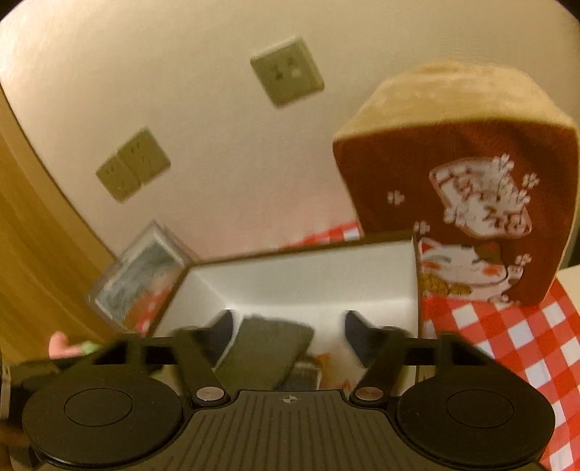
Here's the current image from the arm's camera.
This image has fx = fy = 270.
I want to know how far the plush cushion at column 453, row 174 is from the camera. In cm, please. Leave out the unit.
18.8

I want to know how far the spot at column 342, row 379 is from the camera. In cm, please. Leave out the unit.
29.3

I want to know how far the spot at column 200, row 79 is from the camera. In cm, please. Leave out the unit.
35.3

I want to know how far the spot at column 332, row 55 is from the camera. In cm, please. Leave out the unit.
32.4

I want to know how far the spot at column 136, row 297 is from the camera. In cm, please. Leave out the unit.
47.1

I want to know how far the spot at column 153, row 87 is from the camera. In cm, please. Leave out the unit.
35.5

